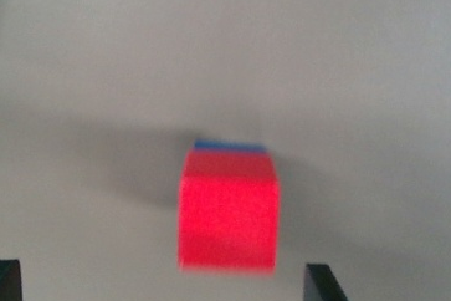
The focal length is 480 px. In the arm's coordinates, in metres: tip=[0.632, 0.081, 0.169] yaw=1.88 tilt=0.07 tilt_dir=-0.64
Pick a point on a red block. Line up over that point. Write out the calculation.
Red block: at (227, 185)
Going straight down, the gripper lands at: (184, 196)
Error right in the image ≈ 0.021 m
Error up in the image ≈ 0.006 m
Image right, in the arm's axes = (cos(yaw), sin(yaw)) = (cos(1.88), sin(1.88)) = (-0.304, 0.953)
Image up, in the arm's axes = (-sin(yaw), cos(yaw)) = (-0.953, -0.304)
Move = error right × image right + error up × image up = 0.021 × (-0.304, 0.953) + 0.006 × (-0.953, -0.304) = (-0.012, 0.018) m
Target = tip + move = (0.632, 0.081) + (-0.012, 0.018) = (0.620, 0.099) m
Distance to move = √((-0.012)² + 0.018²) = 0.022 m
Lined up before the move (within 0.02 m)? 0.022 ≥ 0.02, so no
